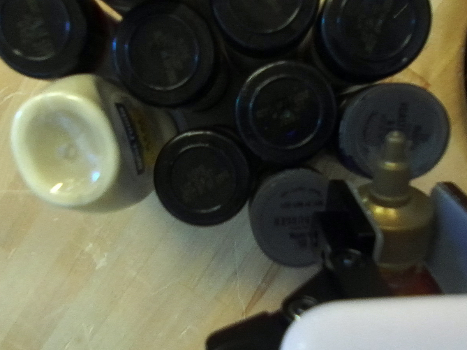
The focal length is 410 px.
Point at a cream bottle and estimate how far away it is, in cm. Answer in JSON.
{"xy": [89, 136], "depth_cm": 15.0}
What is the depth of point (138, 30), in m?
0.168
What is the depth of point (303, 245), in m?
0.177
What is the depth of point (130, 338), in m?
0.315
